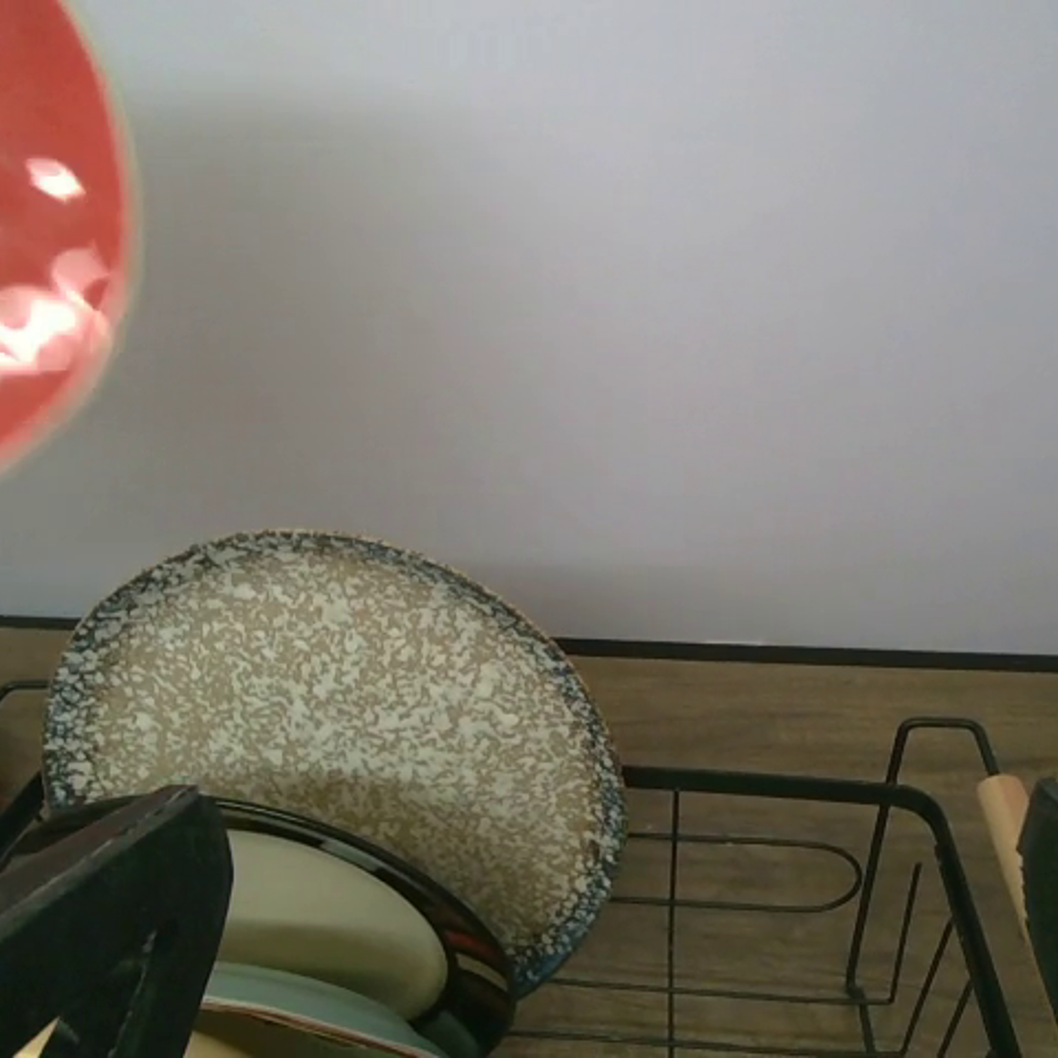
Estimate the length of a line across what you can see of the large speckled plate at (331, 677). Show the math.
Physical size ≈ 25.4 cm
Edge pixels: (84, 620), (622, 835)
Size in the image = √((622 - 84)² + (835 - 620)²) = 579 px
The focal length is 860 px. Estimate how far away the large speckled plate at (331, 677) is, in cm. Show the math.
Distance from the camera = focal length · physical size / size in the image = 860 · 25.4 / 579 = 37.7 cm
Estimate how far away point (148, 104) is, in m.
0.51
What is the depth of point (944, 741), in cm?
60.9
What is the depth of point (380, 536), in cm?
67.7
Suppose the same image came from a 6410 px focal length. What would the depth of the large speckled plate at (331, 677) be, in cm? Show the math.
Distance from the camera = focal length · physical size / size in the image = 6410 · 25.4 / 579 = 281.2 cm
